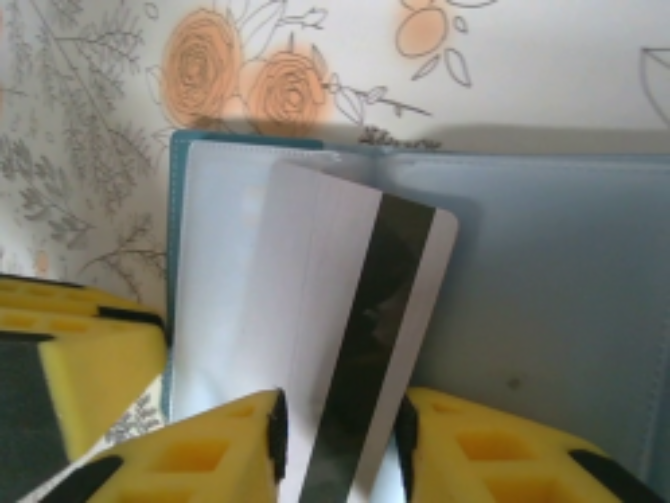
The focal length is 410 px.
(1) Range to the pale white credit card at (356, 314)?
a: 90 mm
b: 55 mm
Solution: a
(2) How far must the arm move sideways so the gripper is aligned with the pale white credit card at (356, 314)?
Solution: 3 mm right
